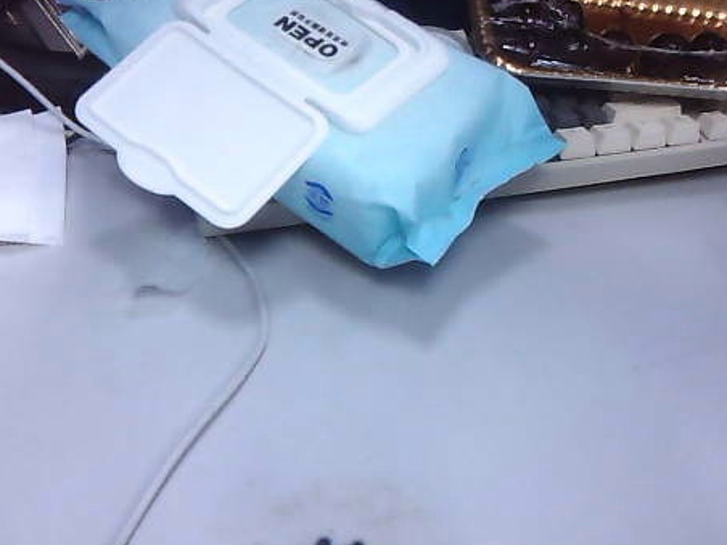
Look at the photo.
> Which is further off, the spot at pixel (x=404, y=8) or the bare table near (x=528, y=405)?
Of the pair the spot at pixel (x=404, y=8) and the bare table near (x=528, y=405), the one farther out is the spot at pixel (x=404, y=8).
> Of the spot at pixel (x=81, y=516) and the spot at pixel (x=438, y=312), which one is farther from the camera?
Comparing the spot at pixel (x=81, y=516) and the spot at pixel (x=438, y=312), the more distant object is the spot at pixel (x=438, y=312).
